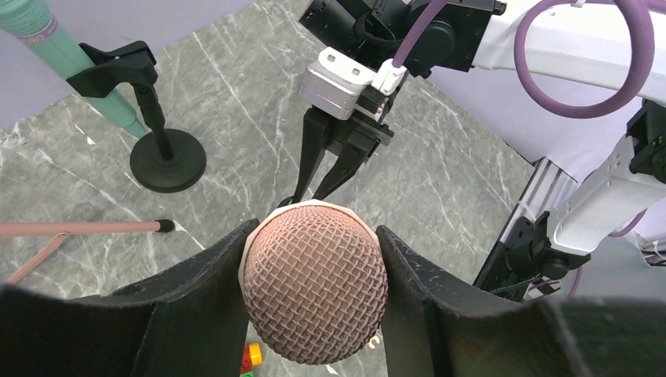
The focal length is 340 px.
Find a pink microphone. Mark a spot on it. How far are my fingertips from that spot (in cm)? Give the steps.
Where the fingertips would meet: at (318, 230), depth: about 14.9 cm
Pink microphone: at (312, 280), depth: about 9.8 cm
Forward = object depth - fingertip depth = 9.8 - 14.9 = -5.1 cm
Right of the fingertips: about 0.1 cm
Down from the fingertips: about 0.9 cm
Straight-line distance = sqrt(forward^2 + right^2 + down^2) = sqrt((-5.1)^2 + 0.1^2 + 0.9^2) = 5.2 cm
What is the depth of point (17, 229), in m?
0.306
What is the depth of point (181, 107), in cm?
58.4
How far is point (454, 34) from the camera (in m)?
0.267
